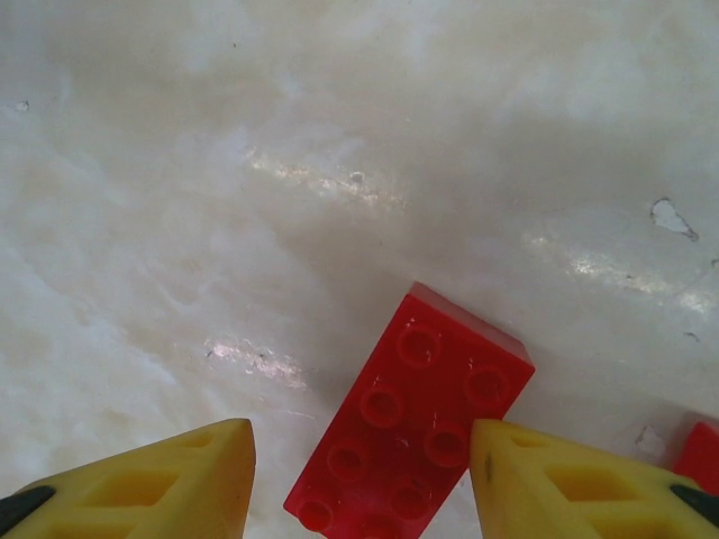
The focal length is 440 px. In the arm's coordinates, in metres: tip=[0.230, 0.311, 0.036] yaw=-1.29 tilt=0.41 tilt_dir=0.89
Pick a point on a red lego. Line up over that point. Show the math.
Red lego: at (390, 457)
Going straight down, the gripper lands at: (369, 427)
Offset right in the image ≈ 0.005 m
Offset up in the image ≈ -0.008 m
Image right, in the arm's axes = (cos(yaw), sin(yaw)) = (cos(-1.29), sin(-1.29)) = (0.277, -0.961)
Image up, in the arm's axes = (-sin(yaw), cos(yaw)) = (0.961, 0.277)
Move = offset right × image right + offset up × image up = 0.005 × (0.277, -0.961) + (-0.008) × (0.961, 0.277) = (-0.006, -0.007) m
New position = tip + move = (0.230, 0.311) + (-0.006, -0.007) = (0.224, 0.304) m
Length of the move = √((-0.006)² + (-0.007)²) = 0.009 m
Lined up to begin with (within 0.02 m)? 0.009 < 0.02, so yes
